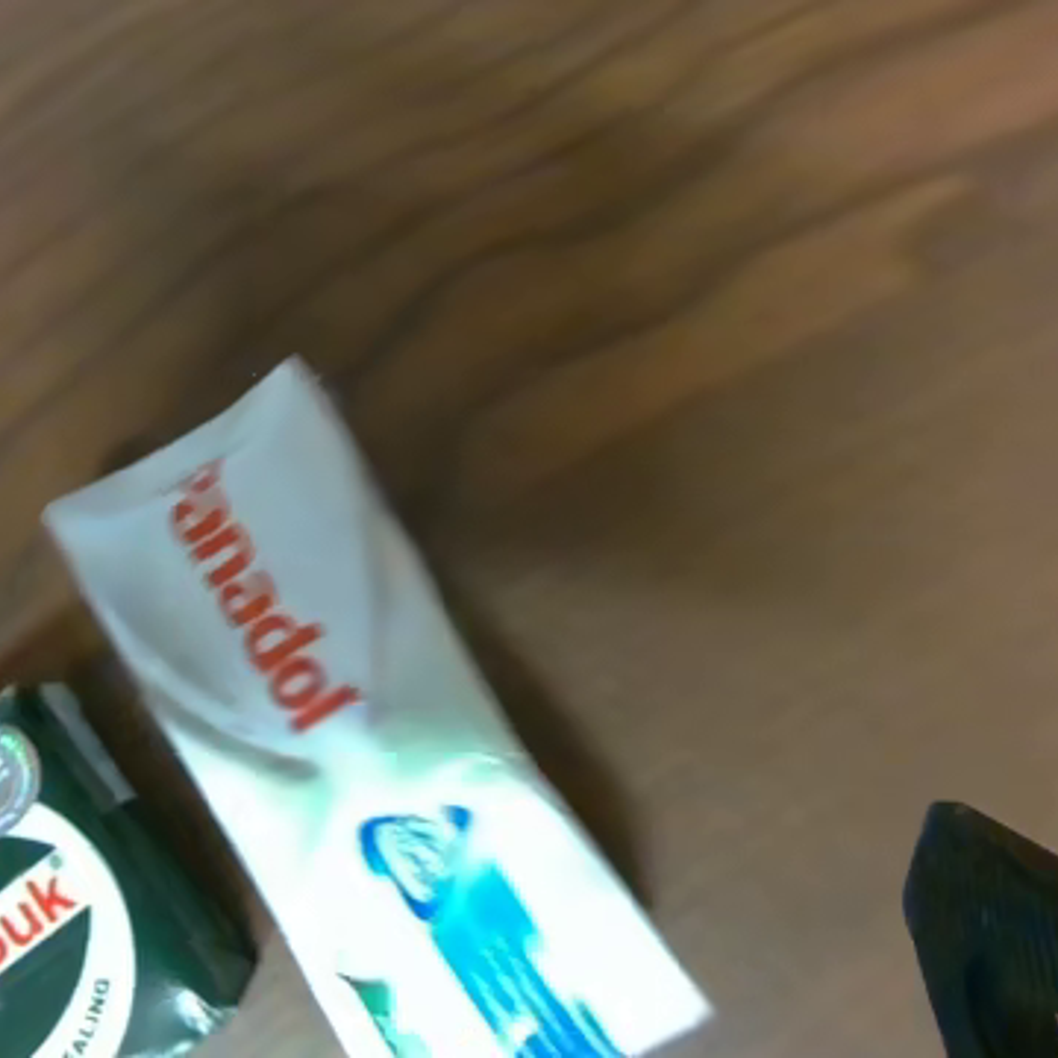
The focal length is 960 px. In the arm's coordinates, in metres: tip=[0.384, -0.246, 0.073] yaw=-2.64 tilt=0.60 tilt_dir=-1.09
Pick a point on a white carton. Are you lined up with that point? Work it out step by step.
White carton: pixel (310, 765)
Where the gripper would land if it went straight down: (430, 815)
Gap right in the picture ≈ -0.018 m
Gap up in the picture ≈ 0.007 m
Picture right, in the arm's axes = (cos(yaw), sin(yaw)) = (cos(-2.64), sin(-2.64)) = (-0.877, -0.481)
Picture up, in the arm's axes = (-sin(yaw), cos(yaw)) = (0.481, -0.877)
Move = gap right × picture right + gap up × picture up = -0.018 × (-0.877, -0.481) + 0.007 × (0.481, -0.877) = (0.019, 0.003) m
Target = tip + move = (0.384, -0.246) + (0.019, 0.003) = (0.403, -0.243) m
Length of the move = √(0.019² + 0.003²) = 0.019 m
Lined up (within 0.02 m)? 0.019 < 0.02, so yes
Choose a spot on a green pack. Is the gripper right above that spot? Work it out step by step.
Green pack: pixel (63, 912)
Where the gripper would land if it went straight down: (430, 815)
Gap right in the picture ≈ -0.055 m
Gap up in the picture ≈ -0.015 m
Picture right, in the arm's axes = (cos(yaw), sin(yaw)) = (cos(-2.64), sin(-2.64)) = (-0.877, -0.481)
Picture up, in the arm's axes = (-sin(yaw), cos(yaw)) = (0.481, -0.877)
Move = gap right × picture right + gap up × picture up = -0.055 × (-0.877, -0.481) + (-0.015) × (0.481, -0.877) = (0.041, 0.040) m
Target = tip + move = (0.384, -0.246) + (0.041, 0.040) = (0.425, -0.206) m
Length of the move = √(0.041² + 0.040²) = 0.057 m
Lined up (within 0.02 m)? 0.057 ≥ 0.02, so no
